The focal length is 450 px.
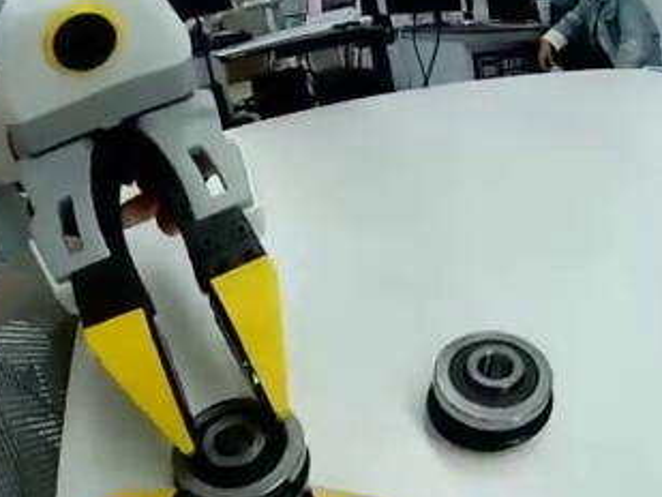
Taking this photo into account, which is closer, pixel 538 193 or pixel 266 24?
pixel 538 193

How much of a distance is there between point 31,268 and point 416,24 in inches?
103.33

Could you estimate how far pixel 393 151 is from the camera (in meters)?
0.40

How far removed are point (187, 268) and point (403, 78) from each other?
2.19 m

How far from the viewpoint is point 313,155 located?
42.2 centimetres

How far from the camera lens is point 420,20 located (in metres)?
2.51

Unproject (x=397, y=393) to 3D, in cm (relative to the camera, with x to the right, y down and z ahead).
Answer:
(2.6, 5.2, 16.1)

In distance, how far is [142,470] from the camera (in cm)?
13.6

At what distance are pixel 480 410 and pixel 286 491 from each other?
6.3cm

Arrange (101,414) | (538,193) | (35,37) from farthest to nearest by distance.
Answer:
(538,193), (101,414), (35,37)

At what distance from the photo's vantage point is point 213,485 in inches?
4.43

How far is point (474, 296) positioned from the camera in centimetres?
20.7

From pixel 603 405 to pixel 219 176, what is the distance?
6.49 inches

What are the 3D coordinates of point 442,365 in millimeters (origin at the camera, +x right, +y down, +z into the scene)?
(39, 38, 147)

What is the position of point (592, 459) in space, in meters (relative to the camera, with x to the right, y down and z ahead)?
(0.091, 0.065, 0.121)

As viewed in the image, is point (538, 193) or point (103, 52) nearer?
point (103, 52)

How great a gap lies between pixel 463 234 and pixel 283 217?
122 millimetres

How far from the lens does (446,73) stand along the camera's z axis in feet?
6.80

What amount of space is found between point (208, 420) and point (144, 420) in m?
0.04

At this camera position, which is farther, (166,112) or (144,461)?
(166,112)

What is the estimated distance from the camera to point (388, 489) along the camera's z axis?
12.6cm

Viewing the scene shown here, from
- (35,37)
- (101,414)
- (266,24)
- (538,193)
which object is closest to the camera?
(35,37)

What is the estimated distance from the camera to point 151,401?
11.4 centimetres
